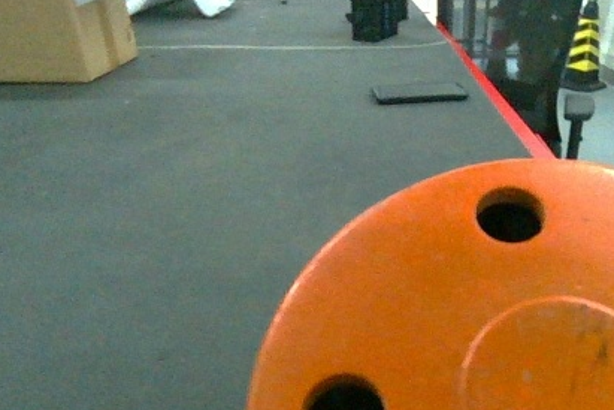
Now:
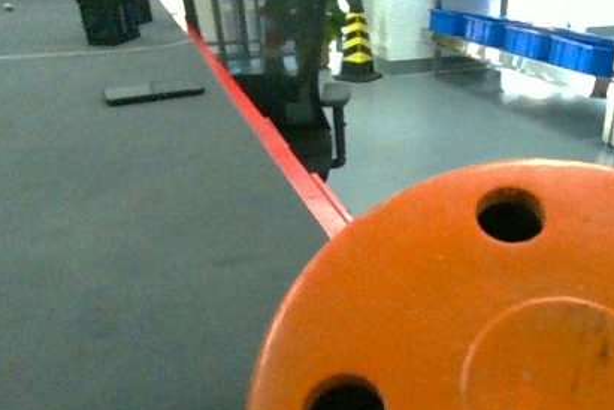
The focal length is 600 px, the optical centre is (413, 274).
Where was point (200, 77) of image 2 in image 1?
[462, 81]
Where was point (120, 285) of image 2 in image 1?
hidden
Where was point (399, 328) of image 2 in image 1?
moved
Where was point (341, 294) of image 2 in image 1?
moved
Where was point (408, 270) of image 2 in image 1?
moved
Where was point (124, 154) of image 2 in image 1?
[396, 157]
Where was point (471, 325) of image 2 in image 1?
moved
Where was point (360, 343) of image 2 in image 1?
moved
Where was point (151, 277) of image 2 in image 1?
hidden
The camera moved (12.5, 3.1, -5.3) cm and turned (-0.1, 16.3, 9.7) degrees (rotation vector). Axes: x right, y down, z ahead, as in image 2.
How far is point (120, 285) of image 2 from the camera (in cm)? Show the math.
In image 1: hidden, so can't triangulate
Estimated depth ≈ 54.3 cm
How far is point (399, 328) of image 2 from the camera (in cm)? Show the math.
In image 1: it moved, so can't triangulate
Estimated depth ≈ 7.7 cm
